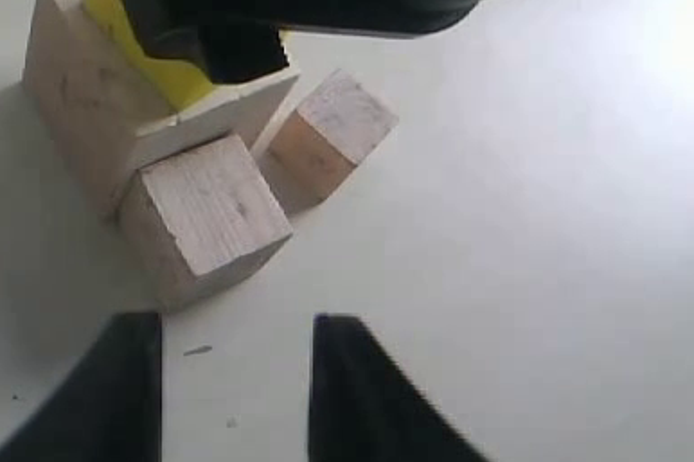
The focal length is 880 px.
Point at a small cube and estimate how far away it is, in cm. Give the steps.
Position in the image: (202, 220)
Edges: (136, 254), (267, 186)
Apparent size = sqrt((267 - 136)**2 + (254 - 186)**2) = 148 px
Real size ~ 6.5 cm
Depth = focal length * real size / apparent size = 880 * 6.5 / 148 = 38.6 cm
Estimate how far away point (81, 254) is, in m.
0.386
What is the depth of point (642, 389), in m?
0.438
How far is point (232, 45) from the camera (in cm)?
26.1
